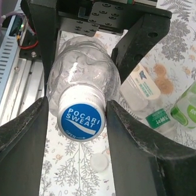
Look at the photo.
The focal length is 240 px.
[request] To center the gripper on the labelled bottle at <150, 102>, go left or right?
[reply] Should be right.
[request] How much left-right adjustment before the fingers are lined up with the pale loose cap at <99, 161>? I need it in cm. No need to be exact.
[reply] I'd say 4 centimetres right.
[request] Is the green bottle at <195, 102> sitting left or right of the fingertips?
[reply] Should be right.
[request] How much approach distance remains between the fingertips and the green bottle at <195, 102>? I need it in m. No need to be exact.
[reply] The green bottle at <195, 102> is 0.14 metres ahead.
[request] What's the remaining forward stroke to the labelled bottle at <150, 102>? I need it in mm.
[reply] I'd say 171 millimetres.
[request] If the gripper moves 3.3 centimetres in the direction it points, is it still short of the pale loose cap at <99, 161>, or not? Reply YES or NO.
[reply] YES
